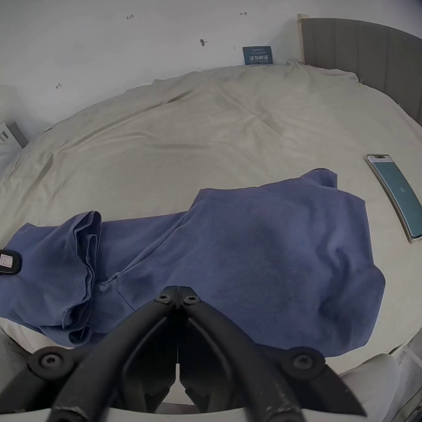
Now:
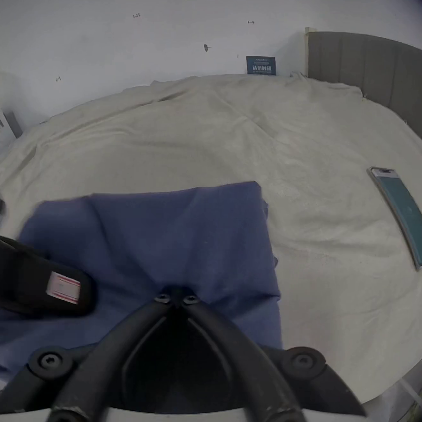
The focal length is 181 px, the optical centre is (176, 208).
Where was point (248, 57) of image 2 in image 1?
[244, 48]
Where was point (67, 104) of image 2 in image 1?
[70, 109]
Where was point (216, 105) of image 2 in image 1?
[224, 104]
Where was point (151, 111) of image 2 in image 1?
[163, 114]
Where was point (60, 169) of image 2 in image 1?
[86, 176]
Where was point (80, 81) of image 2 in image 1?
[81, 86]
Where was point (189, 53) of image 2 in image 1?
[187, 49]
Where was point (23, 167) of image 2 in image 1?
[42, 177]
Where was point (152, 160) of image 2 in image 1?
[176, 161]
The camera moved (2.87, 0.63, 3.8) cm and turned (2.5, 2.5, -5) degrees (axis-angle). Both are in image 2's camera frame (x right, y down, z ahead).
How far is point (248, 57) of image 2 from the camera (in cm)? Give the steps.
Same point in image 1: (244, 48)
Lens distortion: too large to triangulate
Depth ≈ 73.5 cm
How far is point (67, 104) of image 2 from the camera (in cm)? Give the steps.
Same point in image 1: (70, 109)
Lens distortion: too large to triangulate
Depth ≈ 100.1 cm
